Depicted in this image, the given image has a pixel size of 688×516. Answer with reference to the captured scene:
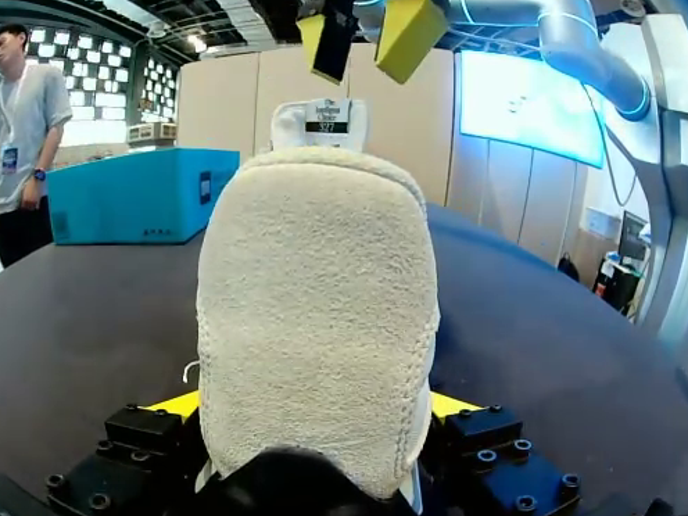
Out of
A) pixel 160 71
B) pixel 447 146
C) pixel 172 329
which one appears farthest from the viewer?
pixel 160 71

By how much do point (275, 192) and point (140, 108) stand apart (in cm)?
657.1

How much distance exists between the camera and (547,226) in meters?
2.212

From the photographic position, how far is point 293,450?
0.205 ft

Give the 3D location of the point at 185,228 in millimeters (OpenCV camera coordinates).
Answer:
(-230, -47, 383)

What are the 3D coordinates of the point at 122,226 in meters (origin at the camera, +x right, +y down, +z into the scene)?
(-0.336, -0.056, 0.356)

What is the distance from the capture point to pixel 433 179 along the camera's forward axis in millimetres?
2146

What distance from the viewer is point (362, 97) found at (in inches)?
80.12

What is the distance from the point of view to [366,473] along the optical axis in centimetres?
6.3

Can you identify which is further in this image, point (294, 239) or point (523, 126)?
point (523, 126)

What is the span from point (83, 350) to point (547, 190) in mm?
2885

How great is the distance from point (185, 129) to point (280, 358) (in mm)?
2928

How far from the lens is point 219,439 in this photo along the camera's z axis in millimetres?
65

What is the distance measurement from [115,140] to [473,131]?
231.23 inches

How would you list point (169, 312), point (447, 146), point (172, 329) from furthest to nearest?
point (447, 146), point (169, 312), point (172, 329)

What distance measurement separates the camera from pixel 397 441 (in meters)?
0.067

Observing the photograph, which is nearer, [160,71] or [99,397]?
[99,397]

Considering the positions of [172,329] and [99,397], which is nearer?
[99,397]

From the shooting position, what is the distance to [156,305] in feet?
0.717

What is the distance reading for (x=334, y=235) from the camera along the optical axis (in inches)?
2.75

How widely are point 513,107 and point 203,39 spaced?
18.553 ft

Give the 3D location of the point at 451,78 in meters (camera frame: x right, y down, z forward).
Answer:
(0.855, -1.389, 1.850)

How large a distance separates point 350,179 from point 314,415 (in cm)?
5.9
